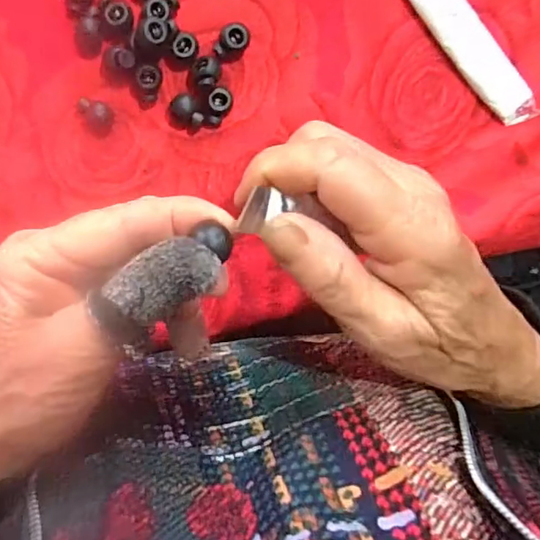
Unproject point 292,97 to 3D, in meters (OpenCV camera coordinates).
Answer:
(0.010, -0.093, 0.272)

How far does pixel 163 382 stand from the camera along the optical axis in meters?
0.25

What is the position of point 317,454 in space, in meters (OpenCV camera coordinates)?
(0.015, 0.069, 0.210)

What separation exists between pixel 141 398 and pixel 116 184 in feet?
0.36

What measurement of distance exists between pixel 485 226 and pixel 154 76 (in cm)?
19.1

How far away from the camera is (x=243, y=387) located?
25.3 centimetres

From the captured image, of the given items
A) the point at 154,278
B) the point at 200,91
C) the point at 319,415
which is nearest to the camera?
the point at 154,278

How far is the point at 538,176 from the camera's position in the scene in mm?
301

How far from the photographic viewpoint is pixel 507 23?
279 mm

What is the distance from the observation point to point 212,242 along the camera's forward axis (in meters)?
0.18

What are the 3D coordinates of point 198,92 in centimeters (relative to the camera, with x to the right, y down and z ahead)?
(-3.7, -9.0, 24.9)

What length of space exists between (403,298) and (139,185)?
14.8 centimetres

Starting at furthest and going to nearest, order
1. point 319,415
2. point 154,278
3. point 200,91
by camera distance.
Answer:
point 200,91 → point 319,415 → point 154,278

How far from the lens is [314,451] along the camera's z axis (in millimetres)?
211

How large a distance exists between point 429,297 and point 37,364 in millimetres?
133

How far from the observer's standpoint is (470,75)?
0.905 ft

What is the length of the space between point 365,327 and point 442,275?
0.03 meters

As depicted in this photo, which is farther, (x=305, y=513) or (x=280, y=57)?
(x=280, y=57)

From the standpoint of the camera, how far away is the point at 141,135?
259 mm

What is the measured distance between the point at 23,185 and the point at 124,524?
16.8cm

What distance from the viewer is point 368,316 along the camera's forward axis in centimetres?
18.3

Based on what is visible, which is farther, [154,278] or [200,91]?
[200,91]

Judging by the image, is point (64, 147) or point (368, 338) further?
point (64, 147)
